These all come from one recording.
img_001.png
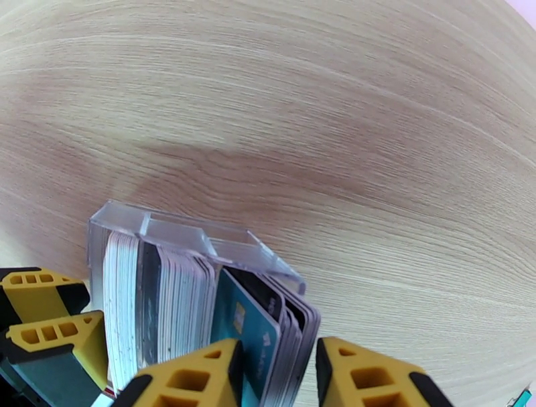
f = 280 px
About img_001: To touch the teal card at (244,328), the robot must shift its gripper 0.5 inches left, 0.3 inches up and 0.2 inches forward.
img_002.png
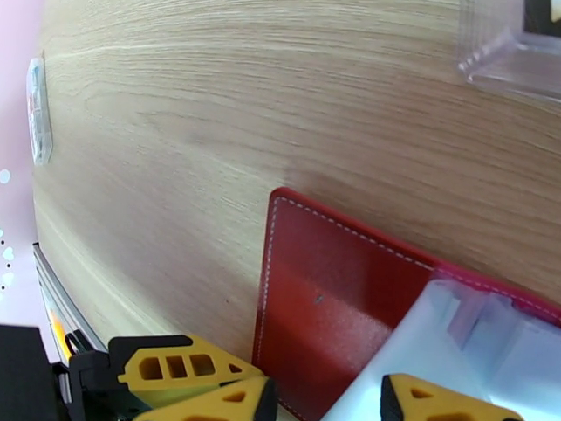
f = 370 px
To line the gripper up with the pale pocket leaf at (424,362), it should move 1.1 inches right and 0.1 inches up.
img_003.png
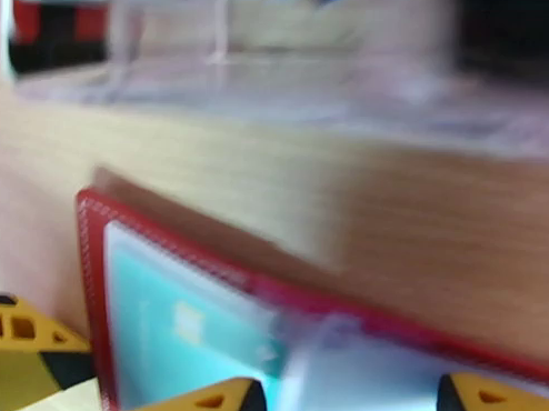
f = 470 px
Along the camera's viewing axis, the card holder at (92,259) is 4.7 inches out.
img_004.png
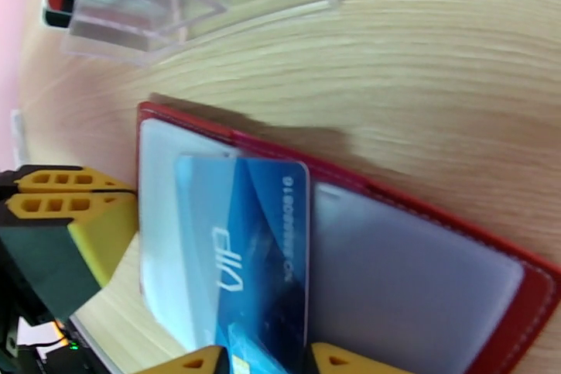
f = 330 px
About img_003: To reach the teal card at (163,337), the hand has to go left.
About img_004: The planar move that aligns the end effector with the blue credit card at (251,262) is 0.2 inches left and 1.0 inches up.
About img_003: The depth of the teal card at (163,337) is 4.4 inches.
